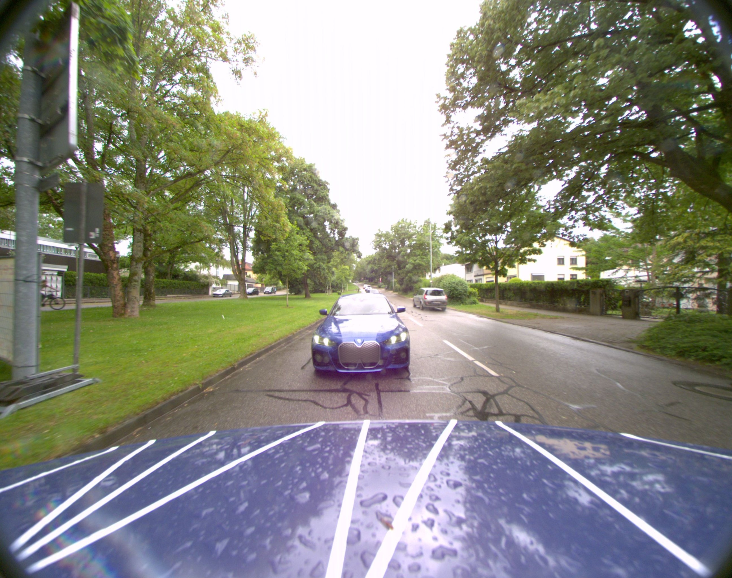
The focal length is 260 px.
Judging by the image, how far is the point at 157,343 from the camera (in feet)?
22.1

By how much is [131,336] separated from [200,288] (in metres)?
41.6

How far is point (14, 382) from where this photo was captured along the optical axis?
3.88 metres

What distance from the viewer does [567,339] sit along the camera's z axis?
8.44 meters

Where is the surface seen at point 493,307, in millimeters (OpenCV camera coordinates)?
(9649, 1164, 19627)

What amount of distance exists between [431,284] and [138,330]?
79.8ft

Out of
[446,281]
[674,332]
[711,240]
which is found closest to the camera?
[674,332]

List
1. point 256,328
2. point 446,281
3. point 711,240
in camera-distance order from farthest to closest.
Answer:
1. point 446,281
2. point 711,240
3. point 256,328

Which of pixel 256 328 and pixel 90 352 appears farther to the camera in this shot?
pixel 256 328

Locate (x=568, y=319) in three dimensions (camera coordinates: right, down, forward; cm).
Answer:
(1005, 137, 1286)

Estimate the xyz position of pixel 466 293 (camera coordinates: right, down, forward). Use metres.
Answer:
(8.47, 0.12, 21.92)

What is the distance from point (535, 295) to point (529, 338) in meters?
11.1

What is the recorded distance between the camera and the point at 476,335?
904 centimetres

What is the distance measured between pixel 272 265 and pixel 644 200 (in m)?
25.8

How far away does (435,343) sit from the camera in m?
7.67

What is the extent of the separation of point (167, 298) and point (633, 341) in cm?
3992

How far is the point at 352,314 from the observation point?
6793 mm

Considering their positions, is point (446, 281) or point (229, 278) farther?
point (229, 278)

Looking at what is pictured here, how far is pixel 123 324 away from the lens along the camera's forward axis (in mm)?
8889

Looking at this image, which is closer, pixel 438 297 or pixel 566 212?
pixel 566 212

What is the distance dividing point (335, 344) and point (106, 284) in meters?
10.3

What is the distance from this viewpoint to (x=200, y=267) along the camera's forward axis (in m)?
48.7

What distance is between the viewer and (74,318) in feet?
12.3
